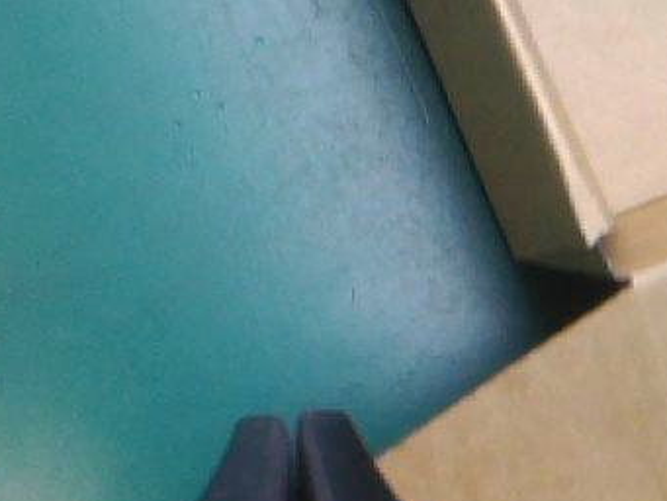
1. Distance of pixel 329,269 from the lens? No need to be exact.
Approximately 33 centimetres.
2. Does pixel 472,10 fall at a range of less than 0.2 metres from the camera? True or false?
False.
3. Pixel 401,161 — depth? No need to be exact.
Around 34 centimetres.
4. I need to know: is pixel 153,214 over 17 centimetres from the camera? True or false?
True.
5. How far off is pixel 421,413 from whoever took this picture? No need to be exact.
33 centimetres, roughly.
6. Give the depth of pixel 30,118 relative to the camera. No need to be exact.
I'd estimate 34 centimetres.
